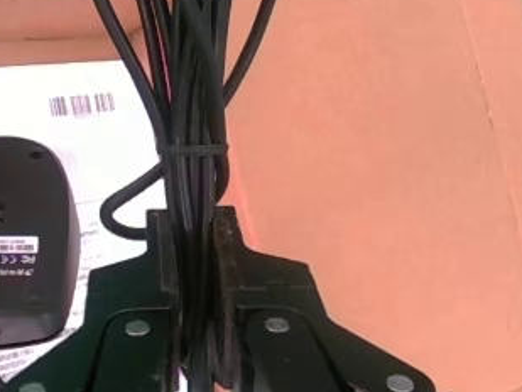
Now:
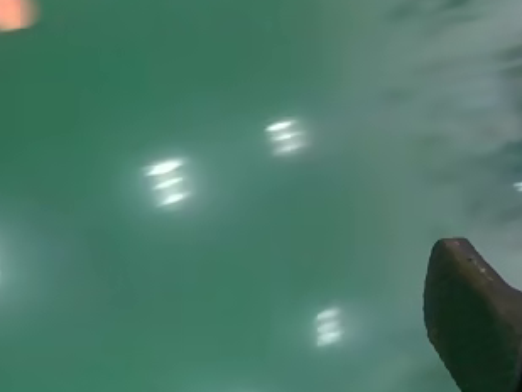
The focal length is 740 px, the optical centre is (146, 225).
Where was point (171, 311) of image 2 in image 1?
out of view
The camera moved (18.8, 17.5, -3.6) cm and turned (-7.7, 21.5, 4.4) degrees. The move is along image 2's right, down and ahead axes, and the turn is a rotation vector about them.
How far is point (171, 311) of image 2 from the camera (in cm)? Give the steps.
In image 1: out of view, so can't triangulate
Depth ≈ 72.9 cm
